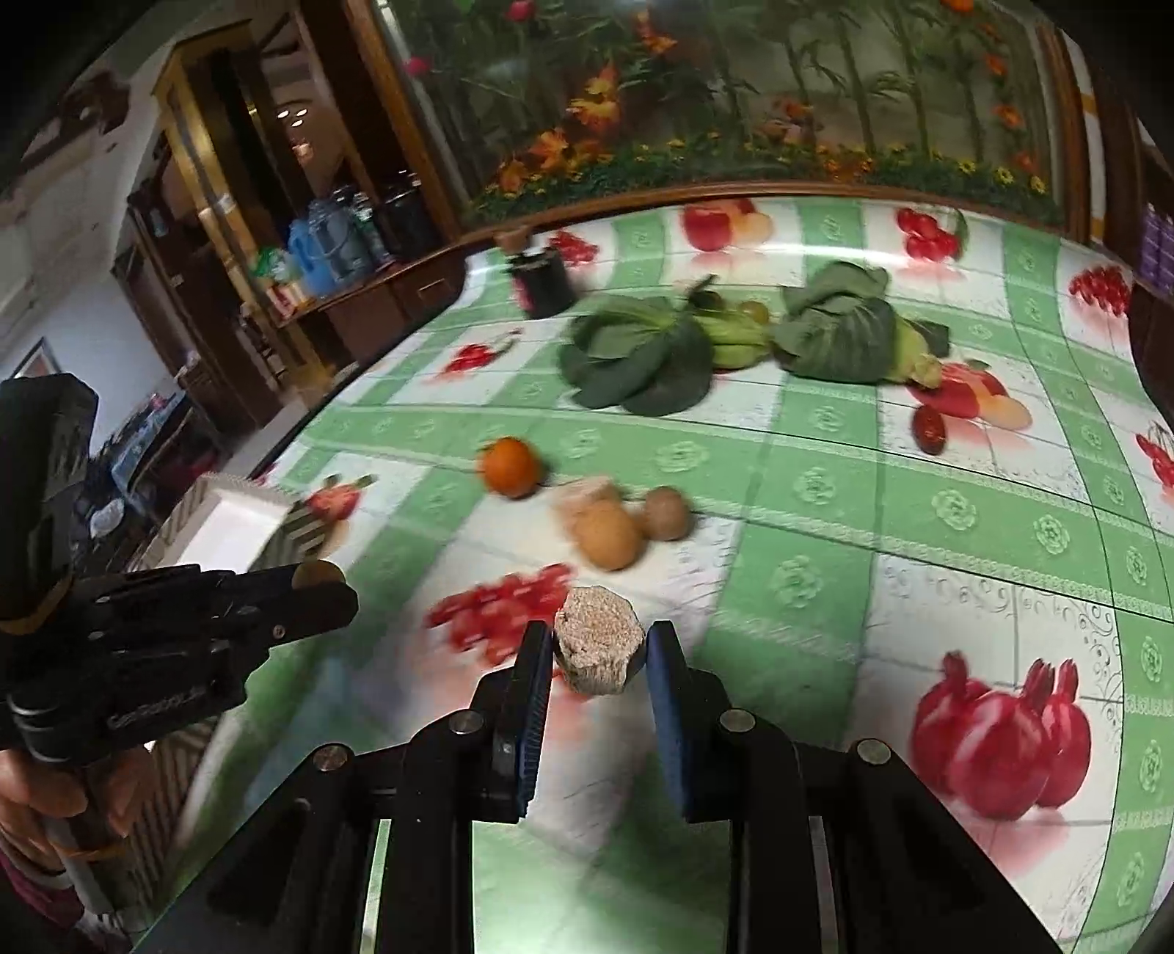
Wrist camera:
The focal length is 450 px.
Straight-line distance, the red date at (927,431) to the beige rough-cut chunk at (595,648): nineteen centimetres.
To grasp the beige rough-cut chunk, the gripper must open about two centimetres.
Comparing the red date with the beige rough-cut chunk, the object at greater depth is the red date.
